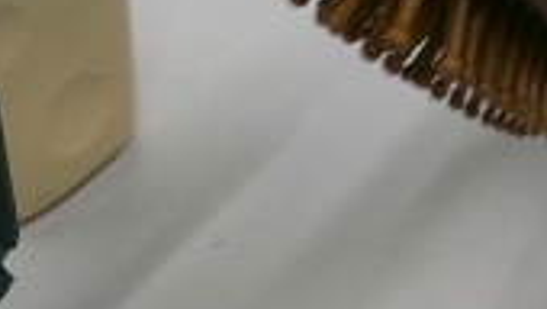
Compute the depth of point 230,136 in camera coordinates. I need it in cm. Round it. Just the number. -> 32
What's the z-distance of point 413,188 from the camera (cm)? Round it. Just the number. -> 30
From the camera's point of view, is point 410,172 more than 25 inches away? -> No.
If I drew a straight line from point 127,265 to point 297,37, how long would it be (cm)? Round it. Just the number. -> 16
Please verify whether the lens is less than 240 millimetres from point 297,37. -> No.
